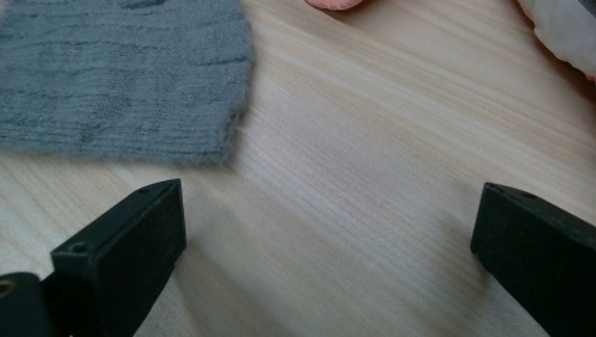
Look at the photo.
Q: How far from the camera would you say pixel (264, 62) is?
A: ~5 inches
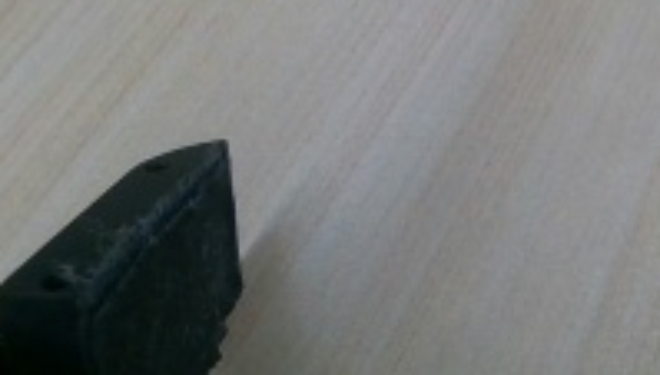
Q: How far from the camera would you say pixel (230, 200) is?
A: ~4 inches
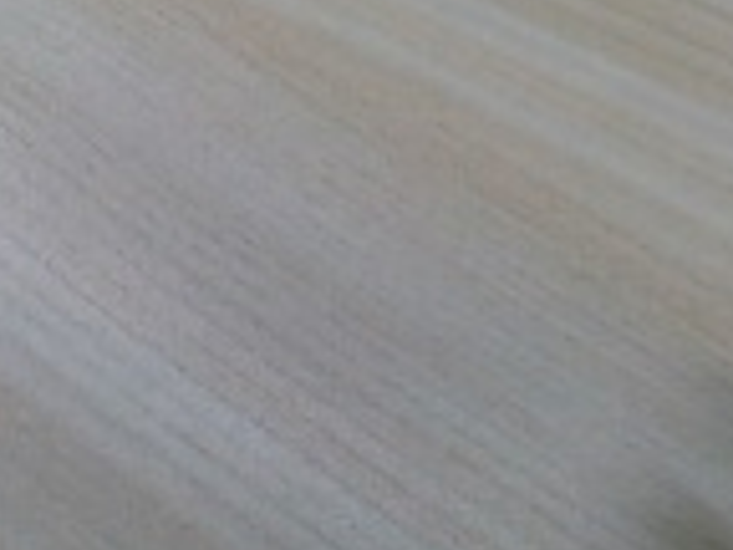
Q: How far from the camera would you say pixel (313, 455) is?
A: ~4 inches
